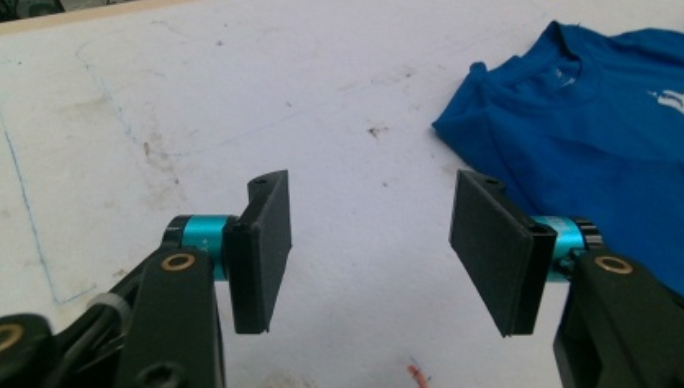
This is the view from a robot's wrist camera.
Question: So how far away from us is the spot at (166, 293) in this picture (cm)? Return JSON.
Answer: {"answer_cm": 6.1}

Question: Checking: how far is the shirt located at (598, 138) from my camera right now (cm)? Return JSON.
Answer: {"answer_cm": 22.5}

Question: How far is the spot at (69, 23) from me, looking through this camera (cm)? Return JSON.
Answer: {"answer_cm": 28.9}

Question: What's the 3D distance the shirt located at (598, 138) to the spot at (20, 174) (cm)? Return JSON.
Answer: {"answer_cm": 32.9}

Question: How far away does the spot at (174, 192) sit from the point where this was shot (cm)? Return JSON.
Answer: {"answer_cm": 17.4}

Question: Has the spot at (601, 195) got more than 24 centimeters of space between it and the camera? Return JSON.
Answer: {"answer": false}

